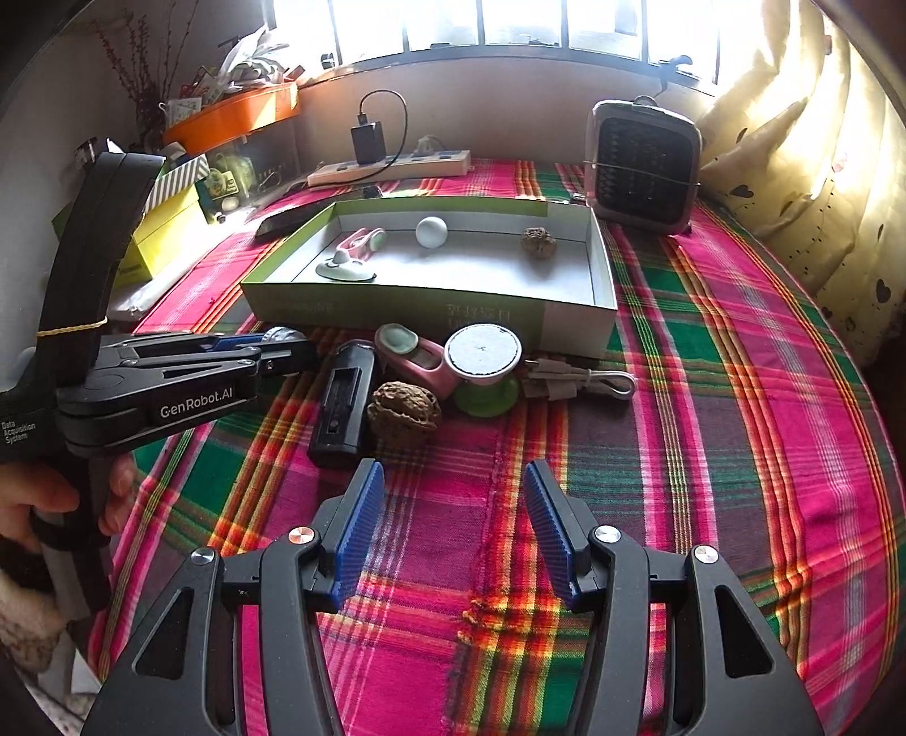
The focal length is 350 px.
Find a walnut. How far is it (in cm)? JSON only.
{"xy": [404, 415], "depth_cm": 14.1}
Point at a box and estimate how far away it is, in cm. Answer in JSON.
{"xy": [558, 302], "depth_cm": 16.2}
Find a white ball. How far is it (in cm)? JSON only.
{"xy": [432, 228], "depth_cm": 26.3}
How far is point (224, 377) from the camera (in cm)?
10.9
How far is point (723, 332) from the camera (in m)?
0.193
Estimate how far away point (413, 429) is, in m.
0.142
